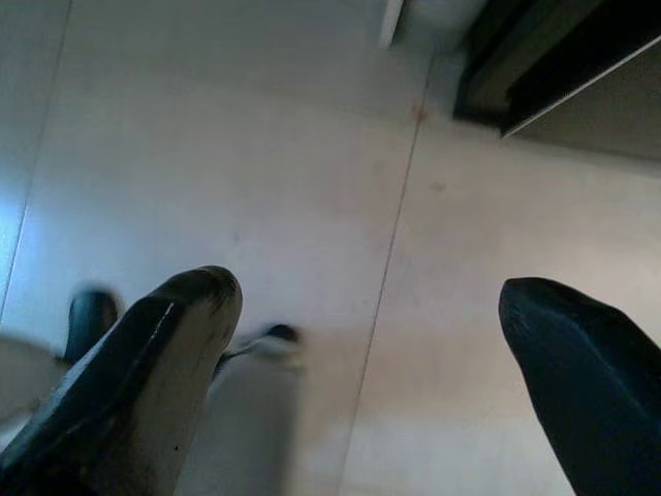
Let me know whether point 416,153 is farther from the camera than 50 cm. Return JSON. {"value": true}
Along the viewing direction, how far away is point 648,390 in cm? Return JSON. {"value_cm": 6.0}
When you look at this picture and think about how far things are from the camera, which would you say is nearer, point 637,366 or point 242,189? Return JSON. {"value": "point 637,366"}
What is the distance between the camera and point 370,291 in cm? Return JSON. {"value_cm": 64.4}
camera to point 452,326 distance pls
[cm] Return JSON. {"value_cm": 64.0}
